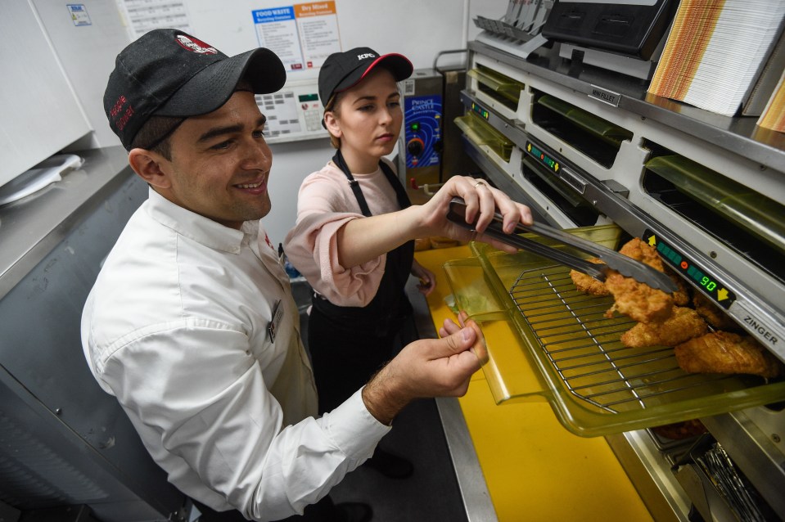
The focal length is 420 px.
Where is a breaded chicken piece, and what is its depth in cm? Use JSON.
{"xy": [666, 330], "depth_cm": 53.3}
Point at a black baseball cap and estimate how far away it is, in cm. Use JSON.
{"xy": [179, 79], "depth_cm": 59.4}
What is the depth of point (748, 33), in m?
0.476
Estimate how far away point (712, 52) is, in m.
0.515
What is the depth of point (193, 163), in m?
0.626
